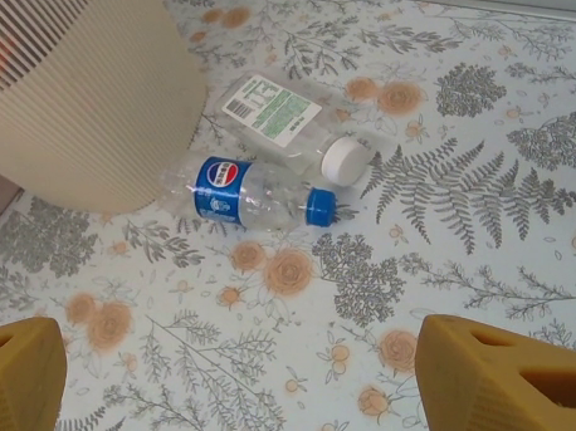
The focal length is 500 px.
Distance (the blue-labelled bottle @ (x=252, y=194), the white-capped bottle @ (x=288, y=127)) = 76mm.
breadth of the blue-labelled bottle @ (x=252, y=194) = 53mm.
